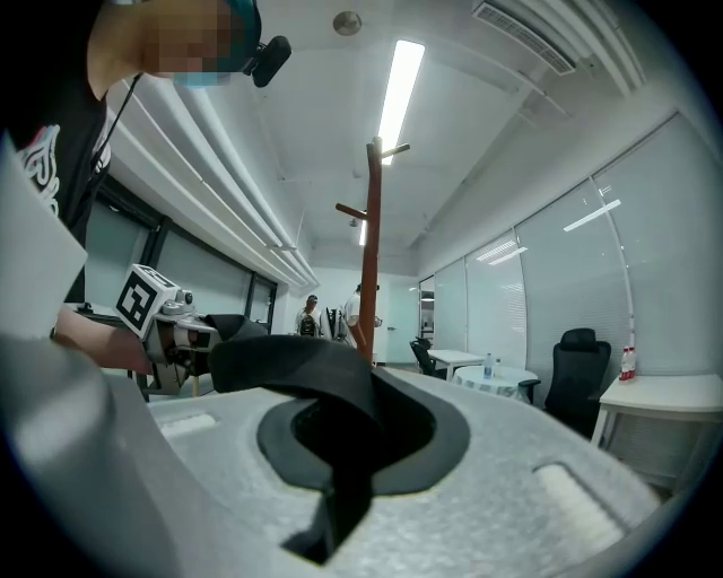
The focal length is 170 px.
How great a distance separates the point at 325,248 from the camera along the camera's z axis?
4812mm

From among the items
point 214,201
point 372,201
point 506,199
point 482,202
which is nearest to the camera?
point 372,201

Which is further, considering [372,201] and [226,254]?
[226,254]

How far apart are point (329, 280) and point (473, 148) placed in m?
4.221

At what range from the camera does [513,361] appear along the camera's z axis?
1551 millimetres

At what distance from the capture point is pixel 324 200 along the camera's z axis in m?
3.036

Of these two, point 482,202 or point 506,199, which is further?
point 482,202

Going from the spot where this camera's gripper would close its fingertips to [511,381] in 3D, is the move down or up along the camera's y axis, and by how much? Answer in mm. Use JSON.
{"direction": "down", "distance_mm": 766}

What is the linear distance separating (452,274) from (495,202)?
1557 mm

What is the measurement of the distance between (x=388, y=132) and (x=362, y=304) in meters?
1.758

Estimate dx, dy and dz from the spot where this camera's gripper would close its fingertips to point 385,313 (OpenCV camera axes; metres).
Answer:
(0.623, 0.725, 4.591)

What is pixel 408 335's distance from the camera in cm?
465.8

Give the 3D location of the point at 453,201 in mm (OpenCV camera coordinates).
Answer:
(1837, -1721, 3055)

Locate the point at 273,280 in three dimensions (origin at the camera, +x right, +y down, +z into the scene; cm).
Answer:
(-185.4, -10.2, 328.7)

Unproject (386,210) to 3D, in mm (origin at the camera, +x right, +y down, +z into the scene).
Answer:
(487, -1579, 3403)

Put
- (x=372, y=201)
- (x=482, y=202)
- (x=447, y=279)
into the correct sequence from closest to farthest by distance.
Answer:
(x=372, y=201) < (x=482, y=202) < (x=447, y=279)

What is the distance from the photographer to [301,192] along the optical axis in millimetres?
2781

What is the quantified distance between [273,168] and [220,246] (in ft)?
4.516

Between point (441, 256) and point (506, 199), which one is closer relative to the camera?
point (506, 199)

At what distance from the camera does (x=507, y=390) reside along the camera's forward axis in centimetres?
98.1

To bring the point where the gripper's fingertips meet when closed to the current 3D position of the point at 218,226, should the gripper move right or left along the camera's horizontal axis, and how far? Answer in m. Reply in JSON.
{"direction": "left", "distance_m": 1.455}

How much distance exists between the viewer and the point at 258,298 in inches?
116.53

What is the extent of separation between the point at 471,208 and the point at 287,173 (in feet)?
10.392

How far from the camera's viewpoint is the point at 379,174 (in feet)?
1.300

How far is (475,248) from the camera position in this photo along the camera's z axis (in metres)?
2.501

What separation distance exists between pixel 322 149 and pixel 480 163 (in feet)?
8.049

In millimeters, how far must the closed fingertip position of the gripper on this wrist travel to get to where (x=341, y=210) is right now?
398
